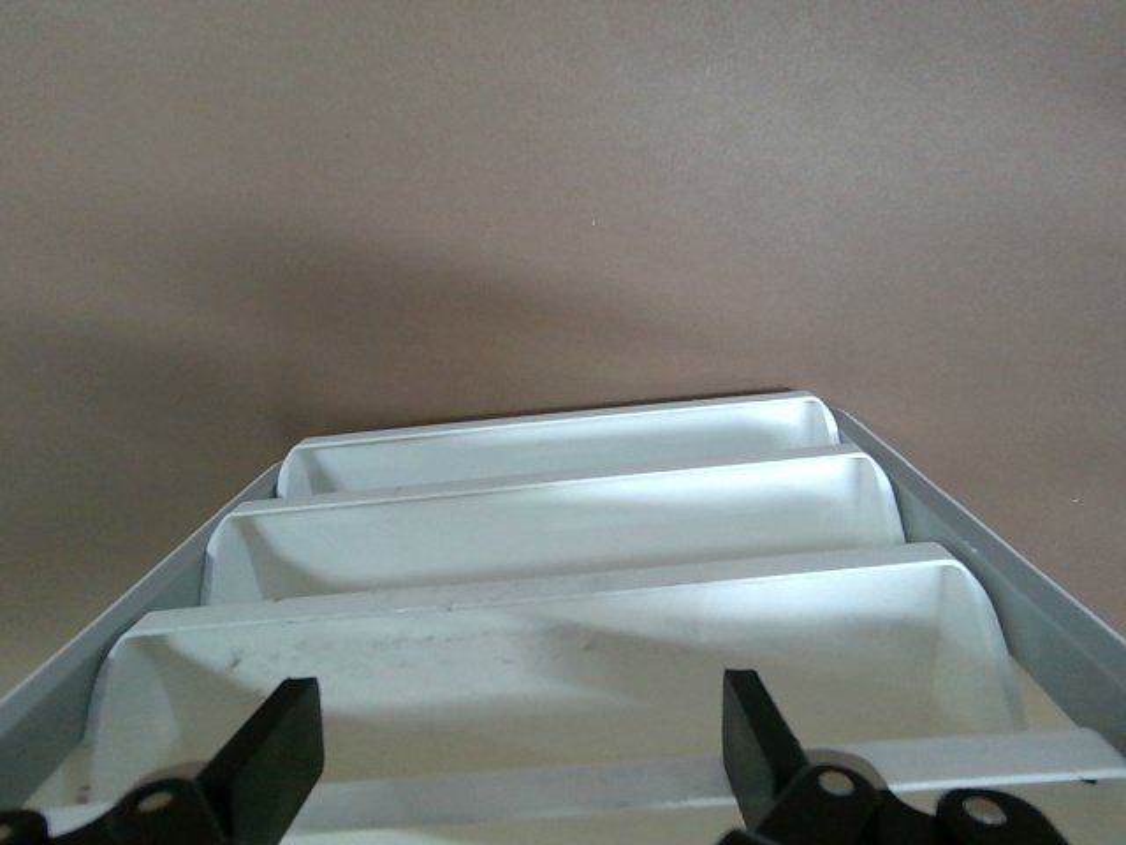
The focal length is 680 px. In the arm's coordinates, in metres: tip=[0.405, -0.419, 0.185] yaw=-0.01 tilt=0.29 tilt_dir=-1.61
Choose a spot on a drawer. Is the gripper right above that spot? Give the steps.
Drawer: pixel (548, 676)
Spot straight below the gripper: (534, 587)
Offset right in the picture ≈ 0.003 m
Offset up in the picture ≈ -0.027 m
Picture right, in the arm's axes = (cos(yaw), sin(yaw)) = (cos(-0.01), sin(-0.01)) = (1.000, -0.010)
Picture up, in the arm's axes = (-sin(yaw), cos(yaw)) = (0.010, 1.000)
Move = offset right * picture right + offset up * picture up = 0.003 * (1.000, -0.010) + (-0.027) * (0.010, 1.000) = (0.003, -0.027) m
Target = tip + move = (0.405, -0.419) + (0.003, -0.027) = (0.408, -0.446) m
Length of the move = sqrt(0.003^2 + (-0.027)^2) = 0.027 m
Lined up (within 0.02 m)? 0.027 >= 0.02, so no
